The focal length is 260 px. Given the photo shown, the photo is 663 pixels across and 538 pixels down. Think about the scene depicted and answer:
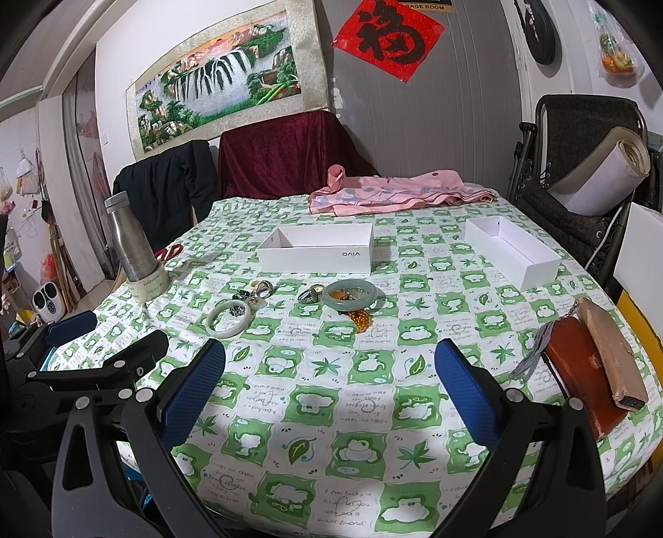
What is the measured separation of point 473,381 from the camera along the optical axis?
7.3 cm

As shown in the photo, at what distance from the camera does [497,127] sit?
718 millimetres

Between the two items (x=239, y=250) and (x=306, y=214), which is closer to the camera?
(x=239, y=250)

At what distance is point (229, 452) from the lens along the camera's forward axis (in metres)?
0.17

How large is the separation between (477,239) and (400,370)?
0.964 feet

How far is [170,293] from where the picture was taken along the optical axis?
409 mm

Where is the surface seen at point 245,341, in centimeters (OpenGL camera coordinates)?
(-10.1, -8.5, -28.6)

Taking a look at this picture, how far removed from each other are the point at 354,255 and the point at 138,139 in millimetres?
1516

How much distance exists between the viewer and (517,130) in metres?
0.69

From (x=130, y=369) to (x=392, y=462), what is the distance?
0.19m

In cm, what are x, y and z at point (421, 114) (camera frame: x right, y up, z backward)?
(34.8, 59.0, -78.8)

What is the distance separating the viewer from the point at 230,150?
80.6 centimetres

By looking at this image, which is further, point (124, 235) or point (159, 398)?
point (124, 235)

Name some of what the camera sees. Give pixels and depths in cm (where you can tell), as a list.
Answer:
- open white box (317,248): 38.4 cm
- brown wallet (597,364)
- pale jade bangle (228,320)
- darker green bangle (350,295)
- steel bottle (131,244): 36.5 cm

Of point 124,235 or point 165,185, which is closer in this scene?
point 124,235

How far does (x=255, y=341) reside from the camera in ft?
0.94

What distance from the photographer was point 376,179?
88.0 cm

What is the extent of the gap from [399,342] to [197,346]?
0.24 metres
